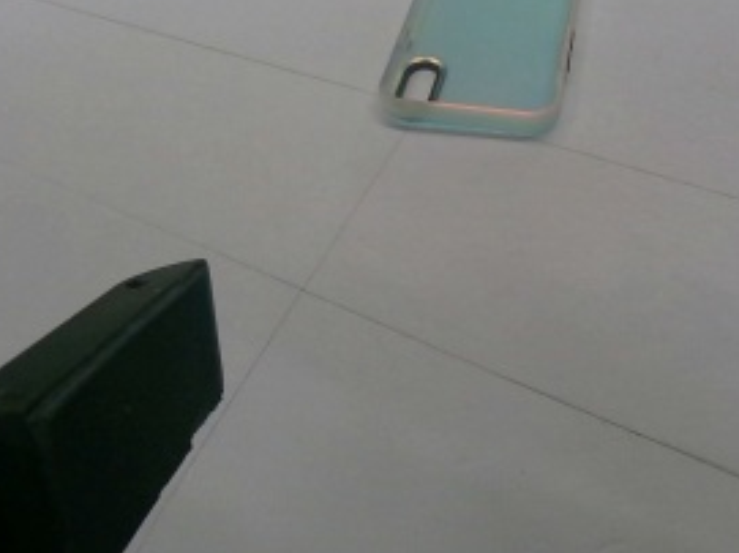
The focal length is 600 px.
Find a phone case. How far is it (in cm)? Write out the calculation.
Location: (492, 25)
Edges: (409, 13), (574, 38)
Span in pixels = sqrt((574 - 409)^2 + (38 - 13)^2) = 167 px
True span: about 8.0 cm
Distance from the camera = focal length * true span / span in pixels = 600 * 8.0 / 167 = 28.7 cm
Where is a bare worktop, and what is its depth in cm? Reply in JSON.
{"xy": [533, 374], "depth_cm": 19.1}
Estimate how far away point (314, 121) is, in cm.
25.8
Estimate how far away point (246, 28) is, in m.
0.29
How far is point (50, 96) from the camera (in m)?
0.29
